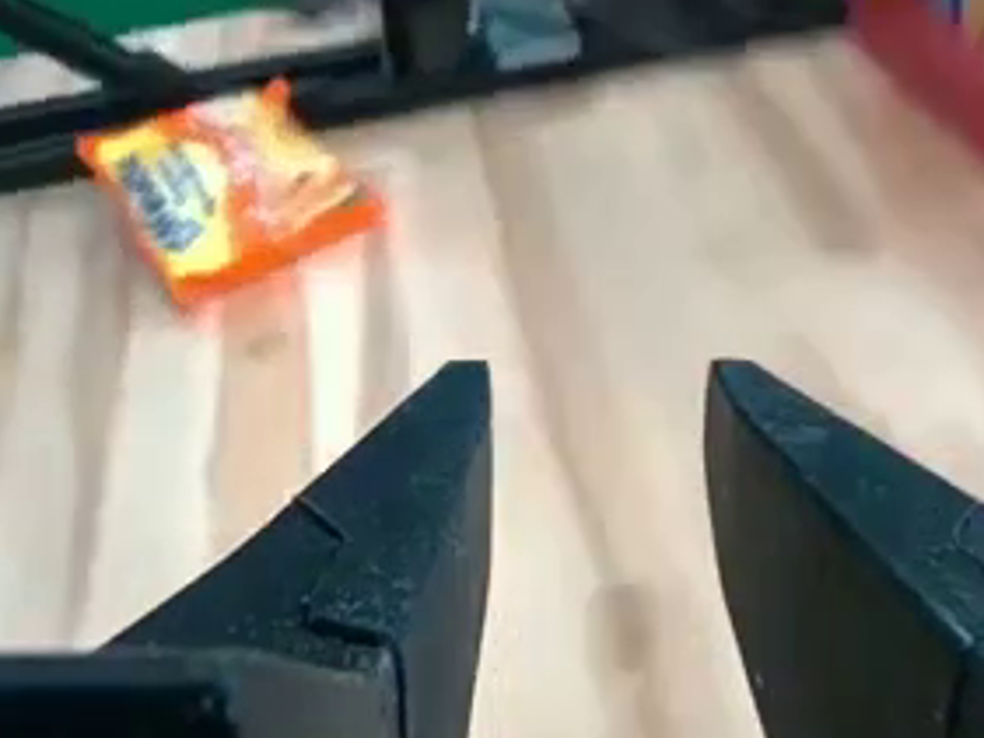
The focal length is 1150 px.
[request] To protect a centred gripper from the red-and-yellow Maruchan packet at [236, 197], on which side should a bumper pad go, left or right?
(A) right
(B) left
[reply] (B)
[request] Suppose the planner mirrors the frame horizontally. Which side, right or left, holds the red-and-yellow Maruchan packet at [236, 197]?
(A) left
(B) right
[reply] (B)
